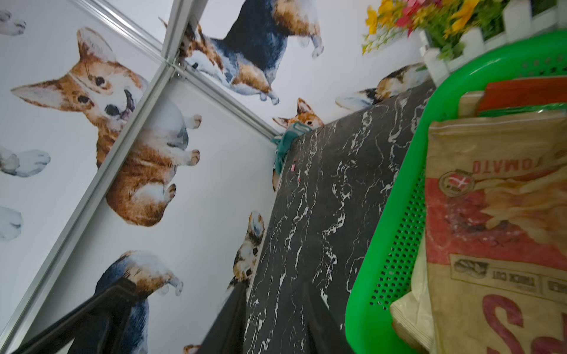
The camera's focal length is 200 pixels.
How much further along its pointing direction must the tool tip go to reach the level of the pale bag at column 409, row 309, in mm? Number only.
80
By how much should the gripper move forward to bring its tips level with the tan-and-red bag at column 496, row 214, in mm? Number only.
87
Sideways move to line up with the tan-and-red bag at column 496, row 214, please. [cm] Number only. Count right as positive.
20.1
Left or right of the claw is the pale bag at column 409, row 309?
right
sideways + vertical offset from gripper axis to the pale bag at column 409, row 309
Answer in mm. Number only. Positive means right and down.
(154, 139)
